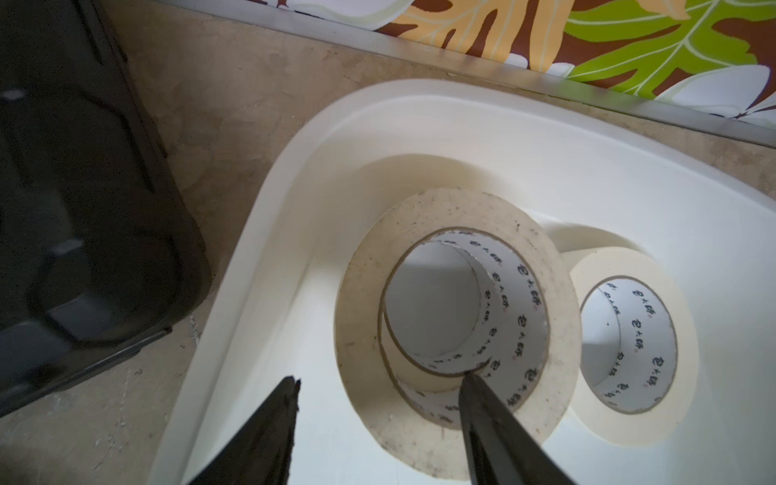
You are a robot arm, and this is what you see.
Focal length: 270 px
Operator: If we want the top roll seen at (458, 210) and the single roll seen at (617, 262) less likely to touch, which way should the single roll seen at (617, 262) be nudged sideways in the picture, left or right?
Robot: right
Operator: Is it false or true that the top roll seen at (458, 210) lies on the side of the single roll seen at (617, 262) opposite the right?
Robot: true
